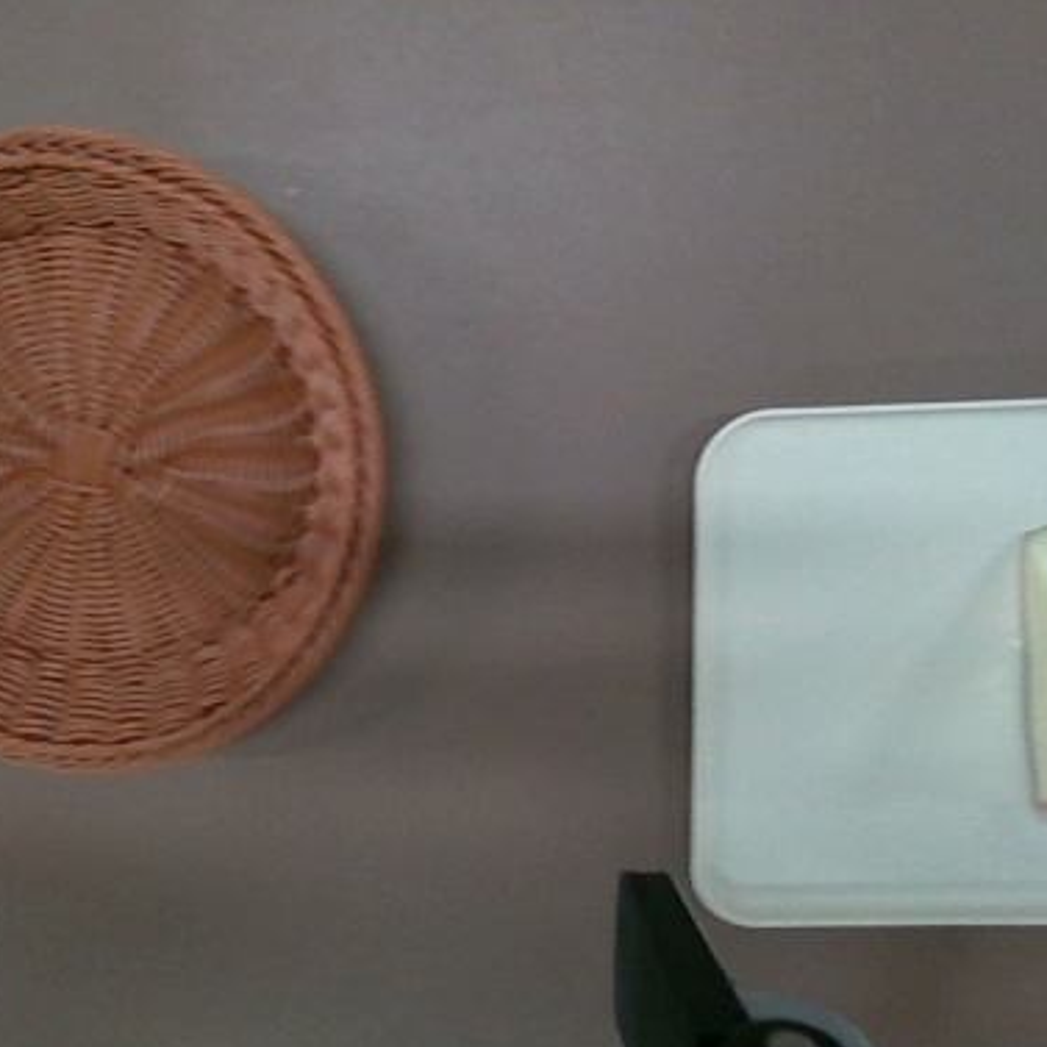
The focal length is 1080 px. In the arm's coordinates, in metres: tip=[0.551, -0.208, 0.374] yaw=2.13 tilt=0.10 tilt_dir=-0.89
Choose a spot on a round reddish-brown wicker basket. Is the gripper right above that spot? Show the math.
Round reddish-brown wicker basket: at (76, 456)
Where the gripper would land: (432, 510)
Offset right in the image ≈ -0.173 m
Offset up in the image ≈ 0.028 m
Image right, in the arm's axes = (cos(yaw), sin(yaw)) = (cos(2.13), sin(2.13)) = (-0.531, 0.848)
Image up, in the arm's axes = (-sin(yaw), cos(yaw)) = (-0.848, -0.531)
Move = offset right × image right + offset up × image up = -0.173 × (-0.531, 0.848) + 0.028 × (-0.848, -0.531) = (0.068, -0.162) m
Goal = tip + move = (0.551, -0.208) + (0.068, -0.162) = (0.619, -0.370) m
Distance to move = √(0.068² + (-0.162)²) = 0.176 m
Lined up (within 0.02 m)? 0.176 ≥ 0.02, so no
